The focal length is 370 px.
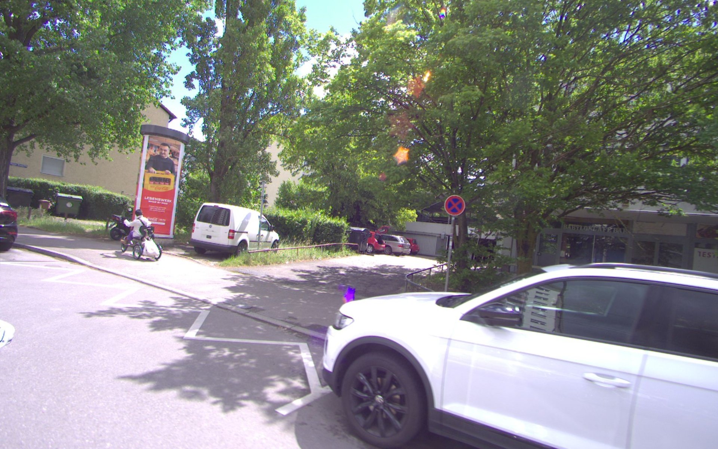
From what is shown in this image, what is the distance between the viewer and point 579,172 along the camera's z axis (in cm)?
997

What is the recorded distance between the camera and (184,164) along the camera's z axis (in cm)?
1698

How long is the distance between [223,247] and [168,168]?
3732 millimetres

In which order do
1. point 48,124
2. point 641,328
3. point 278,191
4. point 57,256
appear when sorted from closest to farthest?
1. point 641,328
2. point 57,256
3. point 48,124
4. point 278,191

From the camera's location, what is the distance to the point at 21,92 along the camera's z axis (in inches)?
608

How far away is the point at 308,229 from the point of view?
59.1 ft

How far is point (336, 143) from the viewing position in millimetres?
8689

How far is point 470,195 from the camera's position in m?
7.56

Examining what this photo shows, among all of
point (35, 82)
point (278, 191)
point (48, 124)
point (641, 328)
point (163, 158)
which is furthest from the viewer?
point (278, 191)

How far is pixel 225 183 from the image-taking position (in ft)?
55.8

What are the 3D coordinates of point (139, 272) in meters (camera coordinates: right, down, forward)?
(-5.13, 0.85, 8.57)

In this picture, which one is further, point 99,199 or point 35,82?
point 99,199

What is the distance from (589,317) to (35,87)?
21784 millimetres

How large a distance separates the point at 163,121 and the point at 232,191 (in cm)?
2312

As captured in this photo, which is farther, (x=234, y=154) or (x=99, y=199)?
(x=99, y=199)

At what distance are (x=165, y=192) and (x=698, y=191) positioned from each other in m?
15.1

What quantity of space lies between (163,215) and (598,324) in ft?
45.1

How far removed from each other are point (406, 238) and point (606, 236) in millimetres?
16966

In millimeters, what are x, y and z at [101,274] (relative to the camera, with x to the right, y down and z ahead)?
(-5642, 822, 8018)

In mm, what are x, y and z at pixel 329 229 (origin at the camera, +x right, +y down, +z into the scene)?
(-1522, -244, 18058)

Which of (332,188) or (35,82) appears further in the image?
(332,188)

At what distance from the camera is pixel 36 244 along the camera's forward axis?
10.4m

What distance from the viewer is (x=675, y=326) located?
6.52 ft
